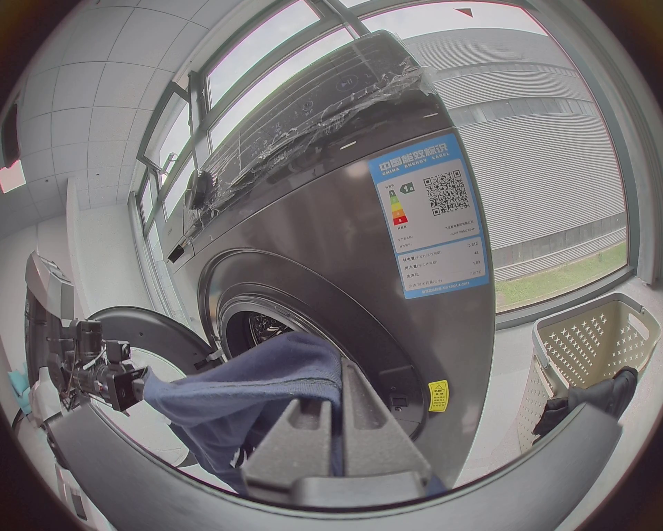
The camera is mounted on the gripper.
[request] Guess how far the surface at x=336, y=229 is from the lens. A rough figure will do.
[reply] 15 centimeters.
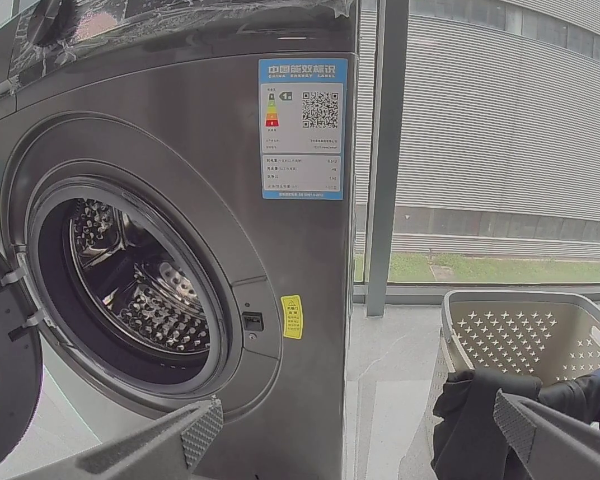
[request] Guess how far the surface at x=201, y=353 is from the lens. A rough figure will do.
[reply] 45 centimeters.
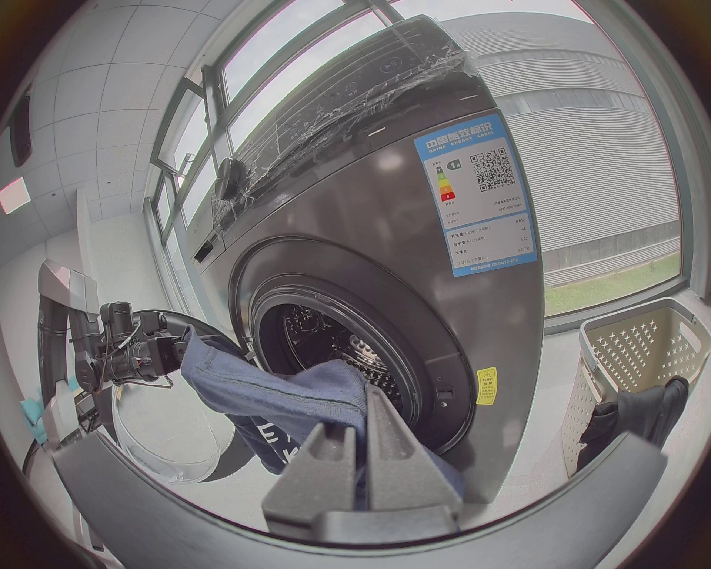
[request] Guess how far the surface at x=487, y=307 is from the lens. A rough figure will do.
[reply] 14 centimeters.
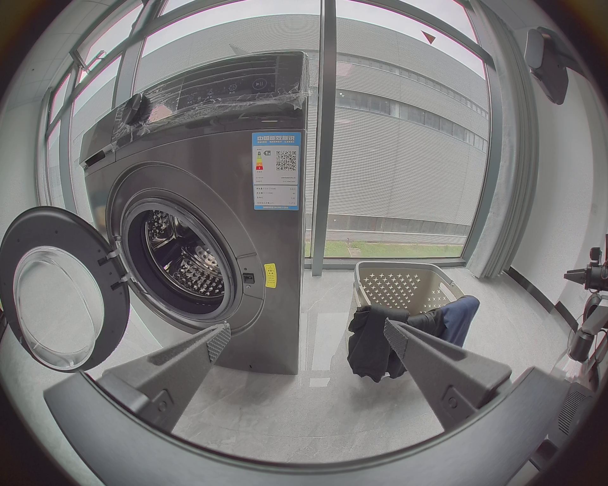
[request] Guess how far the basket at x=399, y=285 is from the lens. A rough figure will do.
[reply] 62 centimeters.
